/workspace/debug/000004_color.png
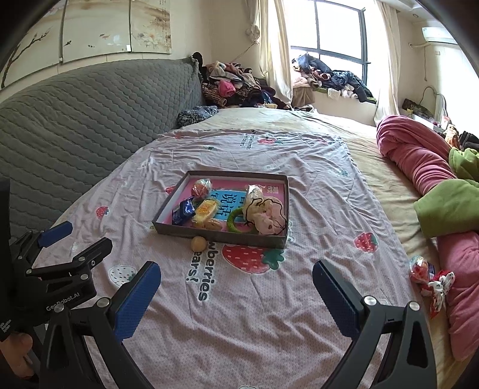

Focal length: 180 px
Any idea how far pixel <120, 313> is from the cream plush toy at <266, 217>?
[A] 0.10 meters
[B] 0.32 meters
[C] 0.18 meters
[B] 0.32 meters
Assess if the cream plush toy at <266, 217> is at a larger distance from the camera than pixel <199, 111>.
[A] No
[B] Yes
[A] No
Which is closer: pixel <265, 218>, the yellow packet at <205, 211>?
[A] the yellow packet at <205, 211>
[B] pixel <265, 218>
[B] pixel <265, 218>
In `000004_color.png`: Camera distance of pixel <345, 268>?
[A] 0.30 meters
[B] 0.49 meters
[A] 0.30 meters
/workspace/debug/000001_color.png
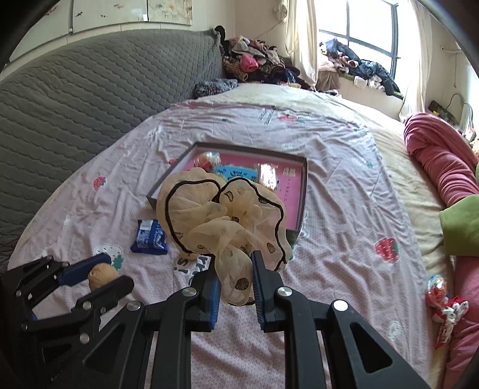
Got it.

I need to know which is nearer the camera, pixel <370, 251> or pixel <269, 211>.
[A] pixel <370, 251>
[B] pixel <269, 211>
[B] pixel <269, 211>
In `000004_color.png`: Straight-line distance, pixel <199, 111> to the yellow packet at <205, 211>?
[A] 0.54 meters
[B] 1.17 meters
[B] 1.17 meters
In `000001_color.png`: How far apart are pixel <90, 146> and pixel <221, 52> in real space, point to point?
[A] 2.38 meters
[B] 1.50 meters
[B] 1.50 meters
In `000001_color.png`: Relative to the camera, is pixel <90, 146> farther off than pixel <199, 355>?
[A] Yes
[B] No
[A] Yes
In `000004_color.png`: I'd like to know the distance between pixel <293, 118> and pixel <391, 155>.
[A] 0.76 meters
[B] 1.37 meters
[A] 0.76 meters
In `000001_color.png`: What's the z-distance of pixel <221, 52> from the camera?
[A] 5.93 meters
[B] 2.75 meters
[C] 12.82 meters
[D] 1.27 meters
[D] 1.27 meters
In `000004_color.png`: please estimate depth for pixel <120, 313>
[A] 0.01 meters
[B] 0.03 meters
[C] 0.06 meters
[C] 0.06 meters
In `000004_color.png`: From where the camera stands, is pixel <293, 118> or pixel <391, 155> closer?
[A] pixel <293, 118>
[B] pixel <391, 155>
[B] pixel <391, 155>
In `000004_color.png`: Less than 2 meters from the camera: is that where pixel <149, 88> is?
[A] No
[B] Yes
[B] Yes
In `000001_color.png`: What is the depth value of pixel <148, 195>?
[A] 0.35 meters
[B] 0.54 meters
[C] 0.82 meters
[A] 0.35 meters
